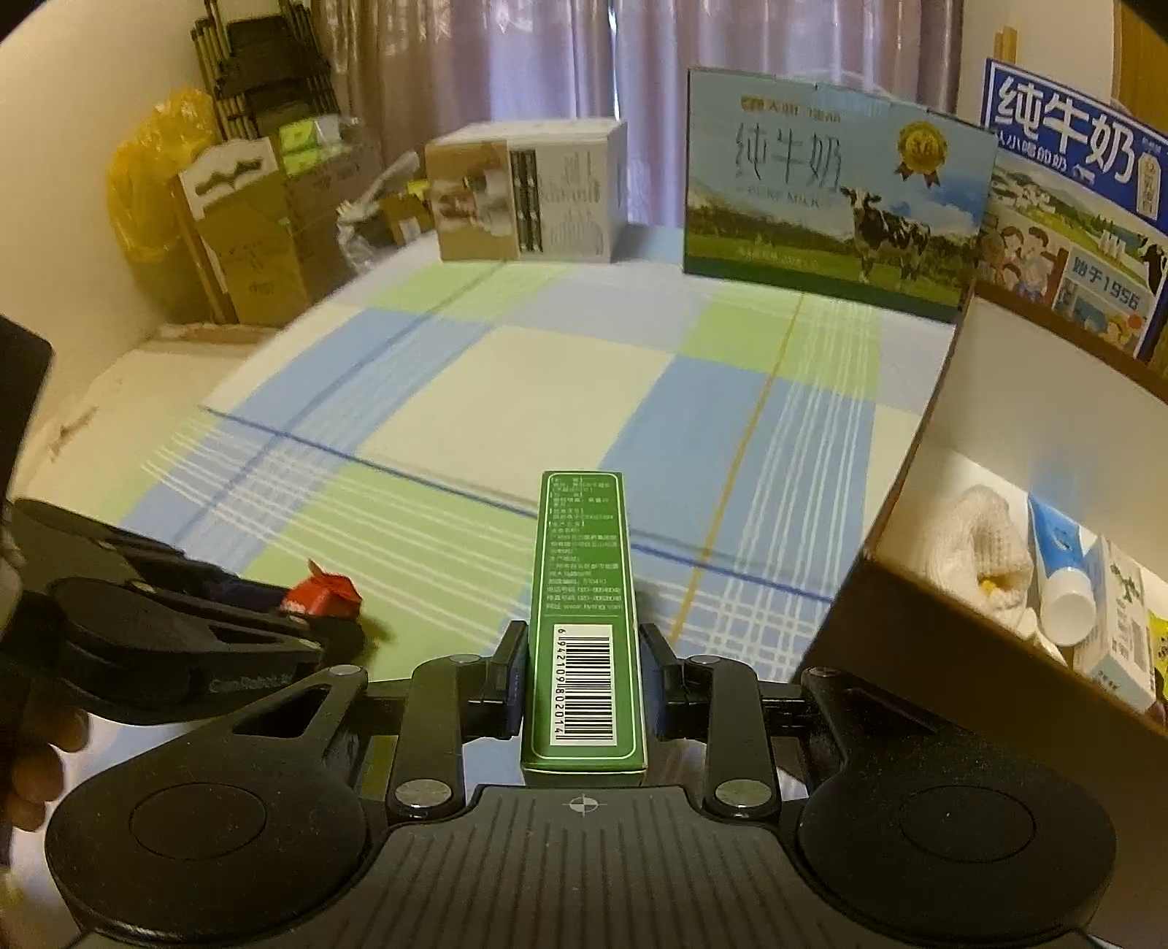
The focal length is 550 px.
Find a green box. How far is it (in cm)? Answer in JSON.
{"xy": [585, 720], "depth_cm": 11.3}
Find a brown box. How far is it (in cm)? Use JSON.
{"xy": [1036, 400], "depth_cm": 22.9}
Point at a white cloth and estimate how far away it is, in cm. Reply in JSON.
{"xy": [971, 545], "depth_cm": 16.7}
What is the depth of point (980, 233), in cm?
37.6
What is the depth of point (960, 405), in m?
0.270
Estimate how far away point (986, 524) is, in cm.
17.0
